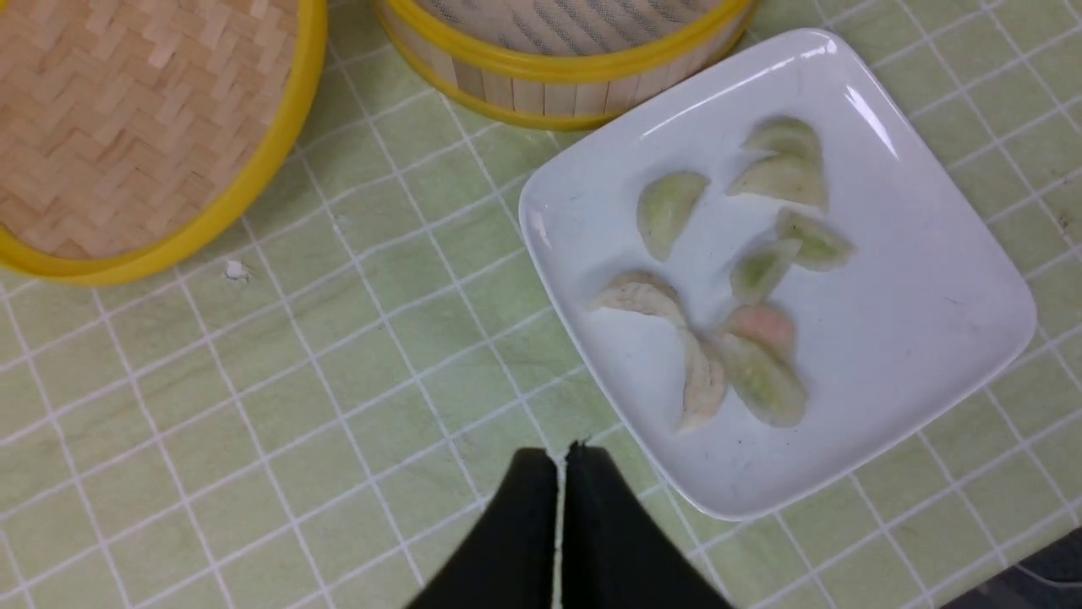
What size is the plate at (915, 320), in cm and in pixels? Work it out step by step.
Real span ≈ 23.9 cm
Edge pixels: (658, 96), (886, 448)
Apparent span = √((886 − 658)² + (448 − 96)²) = 419 px
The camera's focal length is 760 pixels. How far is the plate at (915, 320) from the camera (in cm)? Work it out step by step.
Depth = focal length × real span / apparent span = 760 × 23.9 / 419 = 43.4 cm
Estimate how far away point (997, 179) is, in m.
0.469
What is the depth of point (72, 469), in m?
0.433
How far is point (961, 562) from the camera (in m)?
0.422
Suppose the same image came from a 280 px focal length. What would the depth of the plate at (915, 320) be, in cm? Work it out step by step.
Depth = focal length × real span / apparent span = 280 × 23.9 / 419 = 16.0 cm
